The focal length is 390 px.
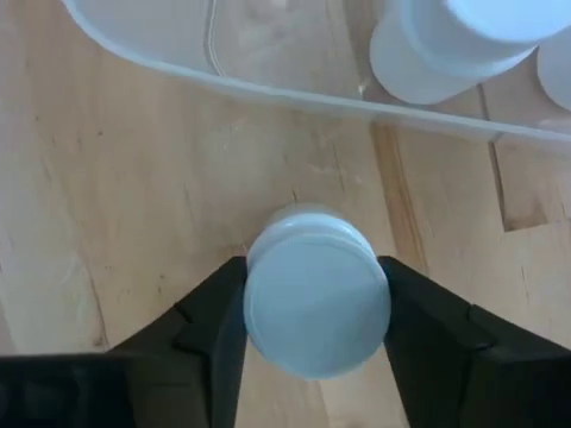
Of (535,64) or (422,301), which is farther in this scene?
(535,64)

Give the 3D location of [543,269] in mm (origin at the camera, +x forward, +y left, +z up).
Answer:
(160, -107, -23)

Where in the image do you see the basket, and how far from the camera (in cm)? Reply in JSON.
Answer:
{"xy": [263, 64], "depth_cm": 15.7}

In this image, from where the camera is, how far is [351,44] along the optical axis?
15.4 centimetres

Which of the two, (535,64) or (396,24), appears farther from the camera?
(535,64)

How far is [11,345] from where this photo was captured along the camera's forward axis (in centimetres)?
18.3

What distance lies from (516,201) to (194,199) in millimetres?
133

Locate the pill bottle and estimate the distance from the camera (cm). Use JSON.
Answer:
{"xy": [318, 293], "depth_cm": 9.4}

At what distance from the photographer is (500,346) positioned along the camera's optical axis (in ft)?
0.201

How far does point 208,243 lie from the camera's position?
0.169 meters

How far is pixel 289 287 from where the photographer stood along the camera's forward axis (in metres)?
0.094

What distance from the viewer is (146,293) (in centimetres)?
17.5

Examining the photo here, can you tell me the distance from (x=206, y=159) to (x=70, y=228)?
0.230 ft

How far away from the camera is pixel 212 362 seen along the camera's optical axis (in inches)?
2.50

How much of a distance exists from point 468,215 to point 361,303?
0.291 ft

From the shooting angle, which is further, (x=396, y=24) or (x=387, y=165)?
(x=387, y=165)

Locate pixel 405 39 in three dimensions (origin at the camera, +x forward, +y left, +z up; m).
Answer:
(0.101, -0.031, 0.046)

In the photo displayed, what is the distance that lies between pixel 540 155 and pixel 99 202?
186 millimetres

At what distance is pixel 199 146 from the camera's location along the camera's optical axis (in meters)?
0.163
